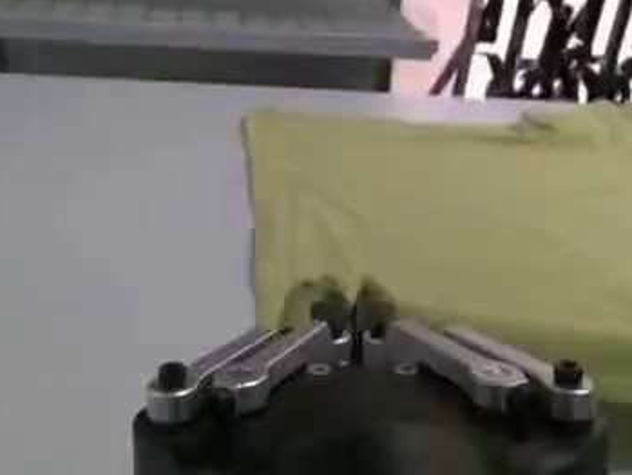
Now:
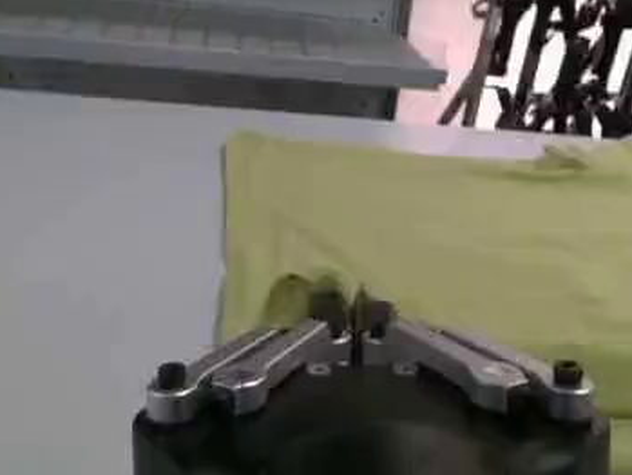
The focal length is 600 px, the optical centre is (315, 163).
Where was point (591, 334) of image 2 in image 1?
[551, 259]
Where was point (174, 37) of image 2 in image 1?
[180, 16]
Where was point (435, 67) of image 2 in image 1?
[427, 38]
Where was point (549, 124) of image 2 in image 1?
[537, 88]
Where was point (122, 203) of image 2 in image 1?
[165, 168]
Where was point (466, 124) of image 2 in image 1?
[457, 91]
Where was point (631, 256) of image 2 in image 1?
[591, 200]
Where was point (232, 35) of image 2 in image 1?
[234, 12]
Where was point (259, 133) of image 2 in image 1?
[272, 105]
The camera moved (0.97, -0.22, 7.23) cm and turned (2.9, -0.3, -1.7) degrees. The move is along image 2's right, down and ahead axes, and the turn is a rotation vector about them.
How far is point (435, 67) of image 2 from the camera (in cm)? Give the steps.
Same point in image 1: (427, 38)
Lens distortion: small
Without the rotation = (427, 38) rotated by (-2.9, 0.3, 1.7) degrees = (432, 73)
Disparity in y = 73 - 67 = 6 px, too small to triangulate
Depth ≈ 106.6 cm
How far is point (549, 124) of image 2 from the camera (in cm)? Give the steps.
Same point in image 1: (537, 88)
Lens distortion: small
Without the rotation = (537, 88) rotated by (-2.9, 0.3, 1.7) degrees = (541, 125)
Disparity in x = 541 - 549 = -8 px, too small to triangulate
Depth ≈ 117.7 cm
